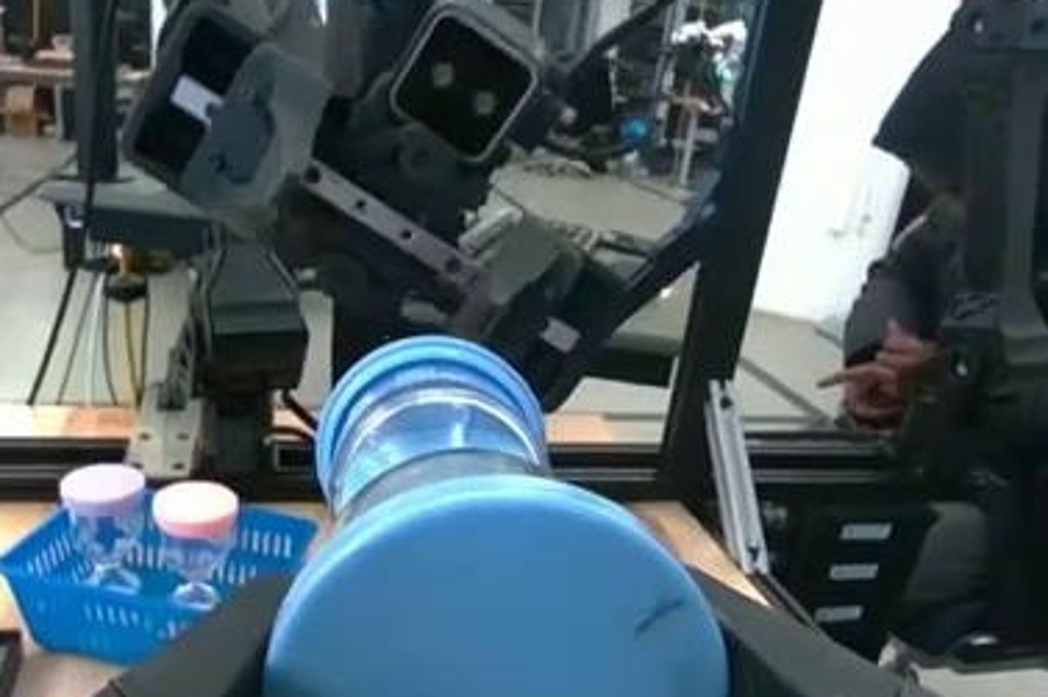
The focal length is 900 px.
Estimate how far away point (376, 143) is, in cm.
32.9
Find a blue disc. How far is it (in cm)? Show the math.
Position in the image: (496, 665)
Edges: (265, 691), (726, 691)
Size in the image = 726 − 265 = 461 px
Real size ≈ 4.3 cm
Distance = focal length × real size / size in the image = 900 × 4.3 / 461 = 8.4 cm
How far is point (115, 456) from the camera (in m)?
0.70
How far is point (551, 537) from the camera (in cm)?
8.2
